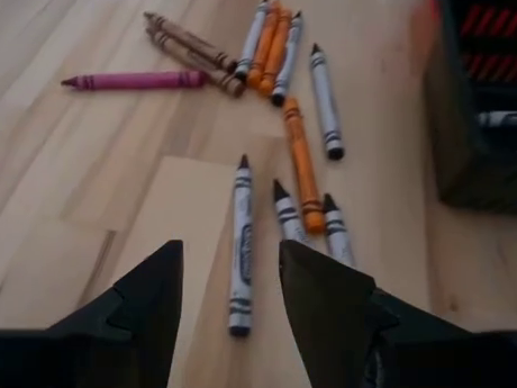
After going 70 mm forward, am I still short of the maroon crayon seen at [169, 79]? Answer yes or no.
Answer:
yes
After going 75 mm forward, am I still short of the black basket seen at [492, 180]? Answer yes or no.
Answer:
no
After going 300 mm forward, am I still short of the grey crayon seen at [318, 61]? Answer yes or no.
Answer:
no
After going 30 mm forward, am I still short of the orange crayon seen at [310, 204]? Answer yes or no.
Answer:
yes
lateral delta fingertips to the maroon crayon seen at [169, 79]
Use millimeters. Count right as positive.
Answer:
-33
